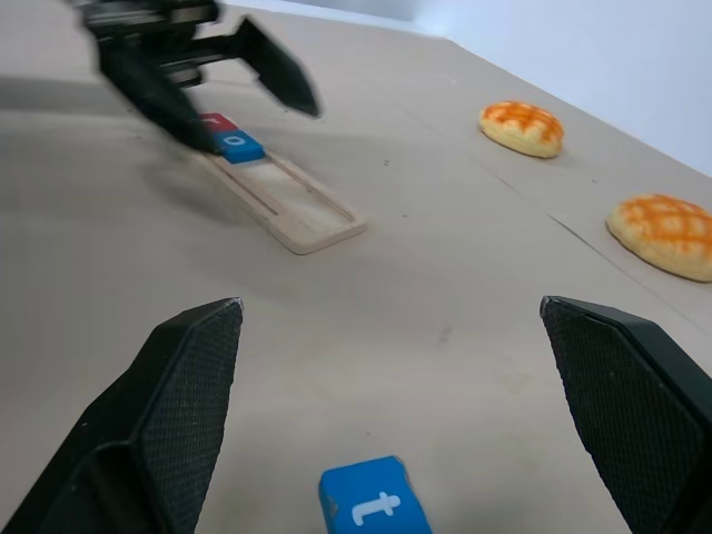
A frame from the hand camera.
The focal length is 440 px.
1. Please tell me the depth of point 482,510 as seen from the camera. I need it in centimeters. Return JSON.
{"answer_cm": 14.5}
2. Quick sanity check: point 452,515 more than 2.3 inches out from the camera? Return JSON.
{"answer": true}
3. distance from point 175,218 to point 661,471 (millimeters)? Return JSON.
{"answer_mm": 235}
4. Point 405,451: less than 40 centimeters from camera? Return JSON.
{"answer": true}
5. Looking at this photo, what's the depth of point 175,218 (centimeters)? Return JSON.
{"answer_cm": 24.2}
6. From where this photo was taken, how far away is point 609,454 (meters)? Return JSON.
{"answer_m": 0.077}
